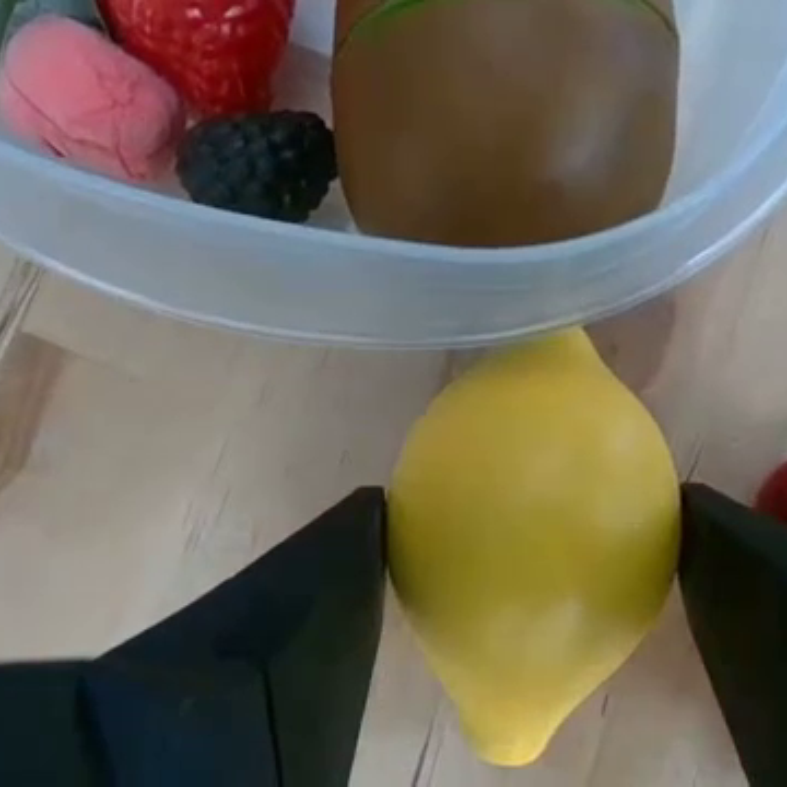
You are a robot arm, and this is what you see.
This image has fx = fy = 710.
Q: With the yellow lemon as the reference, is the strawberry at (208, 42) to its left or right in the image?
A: Left.
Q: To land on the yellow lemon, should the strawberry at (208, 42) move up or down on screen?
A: Down.
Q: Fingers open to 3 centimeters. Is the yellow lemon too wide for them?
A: Yes.
